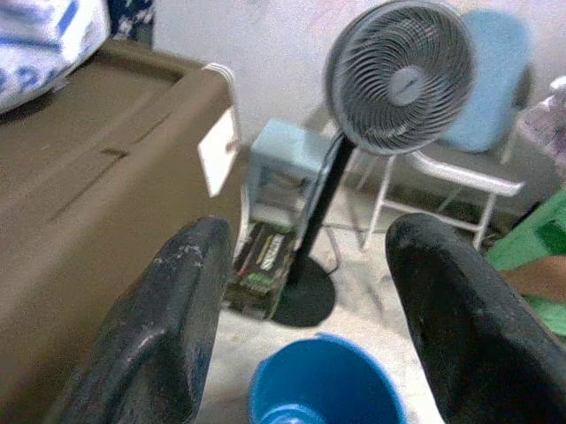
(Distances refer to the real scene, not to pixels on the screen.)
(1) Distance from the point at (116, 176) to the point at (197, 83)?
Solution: 6.3 inches
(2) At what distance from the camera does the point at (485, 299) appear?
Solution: 2.4 inches
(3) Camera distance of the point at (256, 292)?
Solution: 35.7 inches
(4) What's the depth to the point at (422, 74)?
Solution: 24.4 inches
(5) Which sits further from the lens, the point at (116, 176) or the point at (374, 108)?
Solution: the point at (374, 108)
